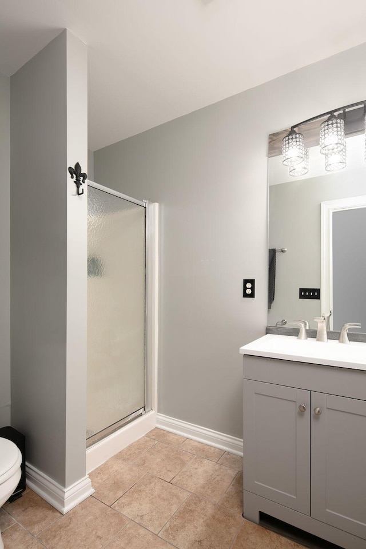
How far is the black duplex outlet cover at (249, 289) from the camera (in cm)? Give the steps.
Opposite edges: (249, 279), (248, 298)
True span ≈ 12.9 cm
Apparent span = √((249 - 248)² + (298 - 279)²) = 19 px
Focal length ≈ 300 px
Depth = focal length · true span / apparent span = 300 · 12.9 / 19 = 203.7 cm
